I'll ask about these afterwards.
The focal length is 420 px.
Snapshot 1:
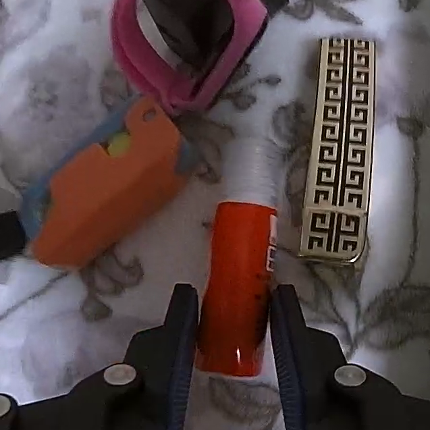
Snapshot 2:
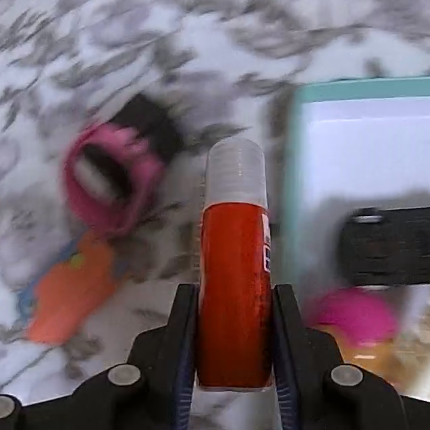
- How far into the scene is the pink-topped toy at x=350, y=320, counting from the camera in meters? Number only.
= 0.146
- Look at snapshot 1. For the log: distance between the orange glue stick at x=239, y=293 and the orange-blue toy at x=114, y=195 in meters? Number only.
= 0.055
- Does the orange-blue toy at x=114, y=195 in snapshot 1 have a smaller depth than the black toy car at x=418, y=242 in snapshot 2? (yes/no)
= yes
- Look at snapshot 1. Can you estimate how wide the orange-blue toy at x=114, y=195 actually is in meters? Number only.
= 0.036
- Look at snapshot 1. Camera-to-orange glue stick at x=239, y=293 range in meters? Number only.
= 0.111
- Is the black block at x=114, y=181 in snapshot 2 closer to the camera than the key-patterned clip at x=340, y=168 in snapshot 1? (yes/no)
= no
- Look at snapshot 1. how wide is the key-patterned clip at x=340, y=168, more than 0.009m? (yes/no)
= yes
